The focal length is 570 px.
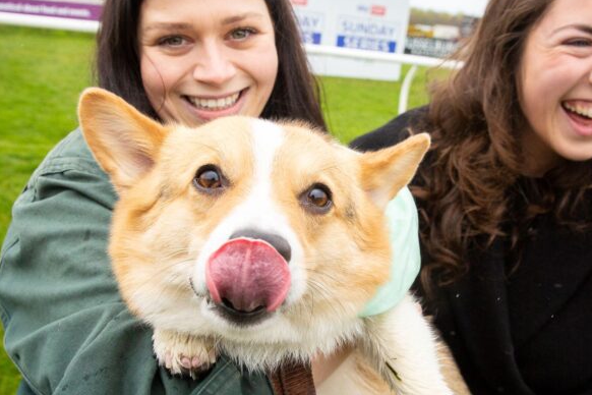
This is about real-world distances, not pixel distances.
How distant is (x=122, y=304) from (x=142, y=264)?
0.55ft

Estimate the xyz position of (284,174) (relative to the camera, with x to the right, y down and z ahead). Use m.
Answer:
(-0.03, -0.07, 1.80)

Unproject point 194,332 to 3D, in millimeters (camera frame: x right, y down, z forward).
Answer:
(-287, 388, 1648)

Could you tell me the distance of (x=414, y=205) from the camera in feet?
7.58

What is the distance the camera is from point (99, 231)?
1.78m

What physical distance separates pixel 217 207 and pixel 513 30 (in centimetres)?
160

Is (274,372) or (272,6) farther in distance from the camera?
(272,6)

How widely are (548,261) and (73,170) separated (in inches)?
74.6

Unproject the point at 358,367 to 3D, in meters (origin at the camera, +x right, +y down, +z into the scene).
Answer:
(0.25, 0.67, 2.21)

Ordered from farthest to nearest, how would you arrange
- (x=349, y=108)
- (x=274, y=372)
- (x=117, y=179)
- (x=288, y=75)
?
1. (x=349, y=108)
2. (x=288, y=75)
3. (x=117, y=179)
4. (x=274, y=372)

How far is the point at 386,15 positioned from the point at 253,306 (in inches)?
978

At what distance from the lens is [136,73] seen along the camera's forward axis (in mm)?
2515

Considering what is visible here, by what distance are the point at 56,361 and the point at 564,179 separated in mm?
2113

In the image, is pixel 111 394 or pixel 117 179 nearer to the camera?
pixel 111 394

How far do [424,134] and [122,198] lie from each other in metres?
1.02

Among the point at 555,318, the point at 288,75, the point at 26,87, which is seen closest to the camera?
the point at 555,318

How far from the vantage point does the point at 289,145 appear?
189 centimetres

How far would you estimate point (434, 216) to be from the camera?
2.49 m

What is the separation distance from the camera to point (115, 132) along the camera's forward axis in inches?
75.4

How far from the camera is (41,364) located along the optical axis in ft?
4.66

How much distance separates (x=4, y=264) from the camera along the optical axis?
1.70m

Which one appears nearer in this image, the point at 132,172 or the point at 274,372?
the point at 274,372

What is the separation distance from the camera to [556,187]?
2.47 m
